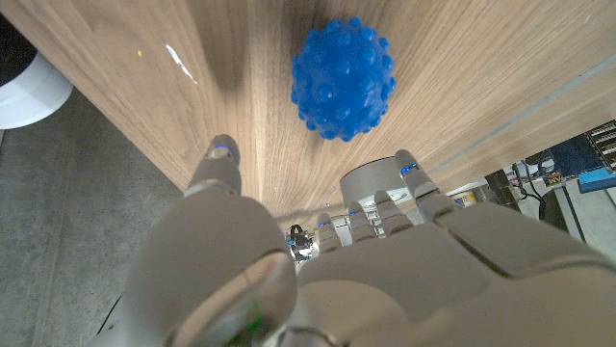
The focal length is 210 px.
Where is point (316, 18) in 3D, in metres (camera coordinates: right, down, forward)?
(0.004, -0.088, 0.124)

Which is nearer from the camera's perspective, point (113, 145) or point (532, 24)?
point (532, 24)

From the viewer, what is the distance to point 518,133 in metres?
0.351

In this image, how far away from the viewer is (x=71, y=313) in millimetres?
753

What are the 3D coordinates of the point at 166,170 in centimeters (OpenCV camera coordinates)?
(-16.2, -1.5, 24.2)

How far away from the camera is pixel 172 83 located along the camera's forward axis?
144 mm

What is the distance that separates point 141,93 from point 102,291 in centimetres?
100.6

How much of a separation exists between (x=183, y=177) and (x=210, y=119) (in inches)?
4.73

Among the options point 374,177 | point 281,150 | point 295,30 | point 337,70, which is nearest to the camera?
point 337,70

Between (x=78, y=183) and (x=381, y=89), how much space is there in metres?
1.221

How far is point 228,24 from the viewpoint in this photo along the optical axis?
118mm

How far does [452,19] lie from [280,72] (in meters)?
0.119

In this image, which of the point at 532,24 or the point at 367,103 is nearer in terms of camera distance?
the point at 367,103

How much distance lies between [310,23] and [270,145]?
5.07 inches

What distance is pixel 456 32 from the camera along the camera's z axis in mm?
151

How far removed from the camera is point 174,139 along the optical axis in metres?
0.197

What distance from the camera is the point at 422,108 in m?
0.230

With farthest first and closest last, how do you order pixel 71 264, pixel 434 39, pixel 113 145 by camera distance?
1. pixel 113 145
2. pixel 71 264
3. pixel 434 39

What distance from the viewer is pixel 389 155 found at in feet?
1.091

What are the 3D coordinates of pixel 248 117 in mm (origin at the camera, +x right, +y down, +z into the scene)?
(-53, -55, 189)

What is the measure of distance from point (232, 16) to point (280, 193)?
0.973 ft

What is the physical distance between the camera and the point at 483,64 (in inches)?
7.31
